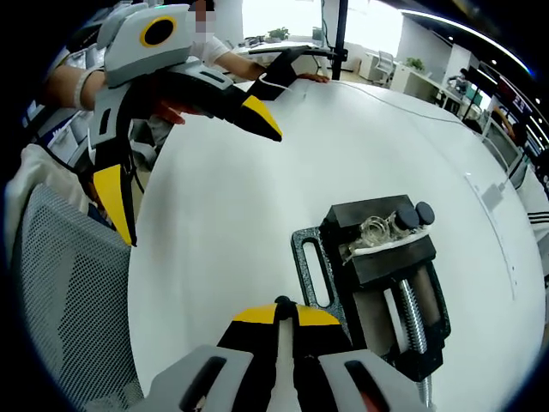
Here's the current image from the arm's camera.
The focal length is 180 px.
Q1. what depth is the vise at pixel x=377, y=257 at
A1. About 0.105 m

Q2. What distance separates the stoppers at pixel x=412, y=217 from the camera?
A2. About 0.097 m

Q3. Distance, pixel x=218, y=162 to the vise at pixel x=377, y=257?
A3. About 0.208 m

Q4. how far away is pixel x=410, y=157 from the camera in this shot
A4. About 0.231 m

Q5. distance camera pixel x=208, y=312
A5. About 0.125 m

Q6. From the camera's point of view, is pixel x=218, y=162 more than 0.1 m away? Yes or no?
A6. Yes

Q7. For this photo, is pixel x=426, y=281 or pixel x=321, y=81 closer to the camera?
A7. Pixel x=426, y=281

